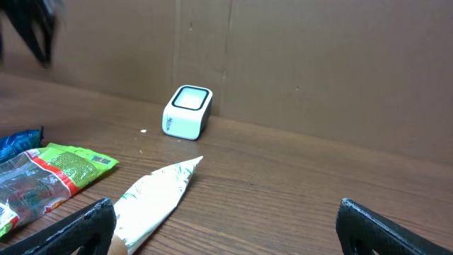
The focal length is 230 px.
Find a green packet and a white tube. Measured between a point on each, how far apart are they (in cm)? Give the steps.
Green packet: pixel (51, 171), depth ≈ 32.5 cm
White tube: pixel (148, 202), depth ≈ 29.4 cm
Difference in the image plane ≈ 15.4 cm
Depth difference = 32.5 - 29.4 = 3.1 cm
Distance = √(difference in the image plane² + depth difference²) = √(15.4² + 3.1²) = 15.7 cm
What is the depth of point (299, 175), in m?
0.447
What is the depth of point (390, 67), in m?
0.521
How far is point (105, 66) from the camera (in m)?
0.703
